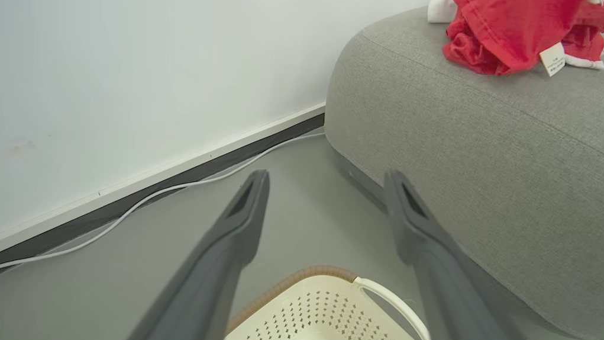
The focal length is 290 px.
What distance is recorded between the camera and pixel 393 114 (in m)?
0.399

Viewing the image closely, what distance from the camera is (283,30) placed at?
52.7 cm

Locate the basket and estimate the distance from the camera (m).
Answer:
(304, 320), 0.384 m

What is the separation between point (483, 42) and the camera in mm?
305

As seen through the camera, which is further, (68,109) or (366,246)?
(366,246)

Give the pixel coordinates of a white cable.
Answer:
[133,208]

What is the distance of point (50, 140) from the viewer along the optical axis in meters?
0.398

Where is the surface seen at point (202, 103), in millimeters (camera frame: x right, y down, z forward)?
(-174, -117, 513)

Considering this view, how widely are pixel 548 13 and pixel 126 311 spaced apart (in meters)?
0.640

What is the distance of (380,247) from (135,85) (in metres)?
0.469

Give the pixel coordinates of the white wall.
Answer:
(116, 67)

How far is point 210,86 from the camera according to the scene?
0.503 m

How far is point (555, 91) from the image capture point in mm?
289

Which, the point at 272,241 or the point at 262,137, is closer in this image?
the point at 272,241

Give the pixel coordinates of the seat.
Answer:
[501, 156]

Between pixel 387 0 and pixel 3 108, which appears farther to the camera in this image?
pixel 387 0

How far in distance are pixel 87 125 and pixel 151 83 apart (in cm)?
10.6

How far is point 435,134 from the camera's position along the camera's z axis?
1.174ft

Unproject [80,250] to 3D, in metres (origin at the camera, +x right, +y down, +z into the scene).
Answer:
(-0.359, 0.131, 0.474)

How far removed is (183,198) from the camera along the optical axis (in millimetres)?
561

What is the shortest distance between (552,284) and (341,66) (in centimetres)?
40.4
